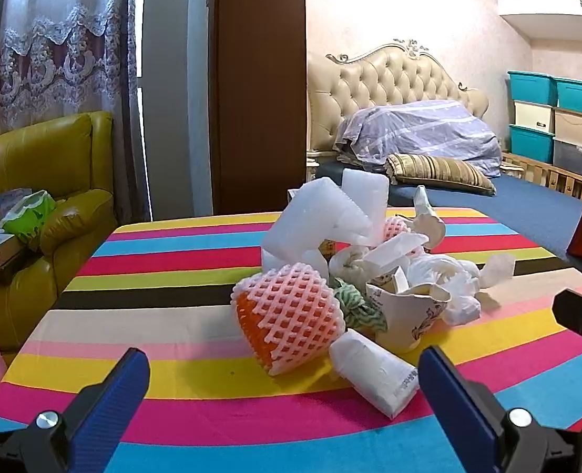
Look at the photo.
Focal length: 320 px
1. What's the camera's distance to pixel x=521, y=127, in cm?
around 270.4 cm
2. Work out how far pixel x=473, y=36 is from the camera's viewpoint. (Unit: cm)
around 243.3 cm
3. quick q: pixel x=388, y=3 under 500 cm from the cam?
yes
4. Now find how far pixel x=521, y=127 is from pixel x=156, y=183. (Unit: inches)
around 137.7 in
